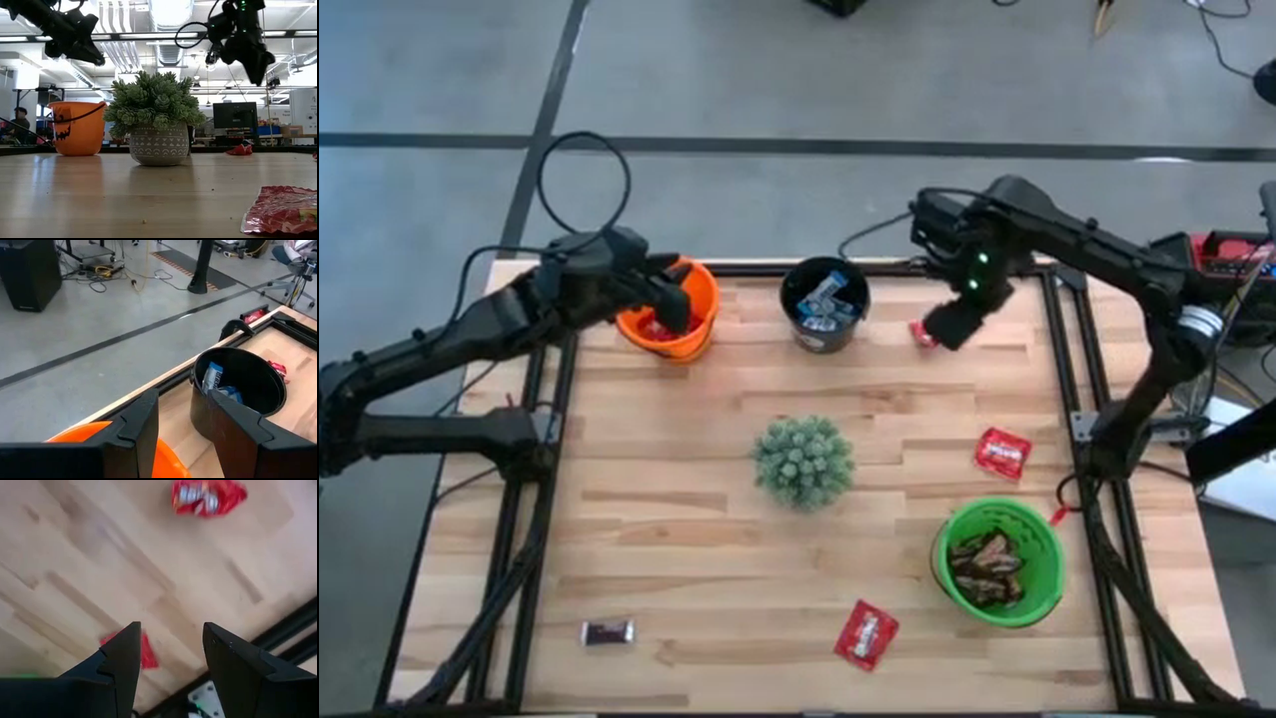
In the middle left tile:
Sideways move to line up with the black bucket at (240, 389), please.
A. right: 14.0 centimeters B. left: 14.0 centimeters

A.

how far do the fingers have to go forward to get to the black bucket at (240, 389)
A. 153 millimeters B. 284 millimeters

B.

